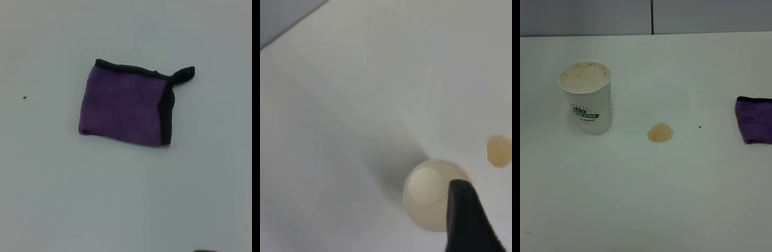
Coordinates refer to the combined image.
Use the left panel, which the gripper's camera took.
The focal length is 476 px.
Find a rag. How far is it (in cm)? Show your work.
Pixel: (127, 104)
Edges: (85, 93), (173, 106)
Apparent span = √((173 - 85)² + (106 - 93)²) = 89 px
Physical span ≈ 11.0 cm
Depth = focal length · physical span / apparent span = 476 · 11.0 / 89 = 58.8 cm
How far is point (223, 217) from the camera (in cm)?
51.6
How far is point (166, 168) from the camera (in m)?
0.547
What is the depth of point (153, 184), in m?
0.535
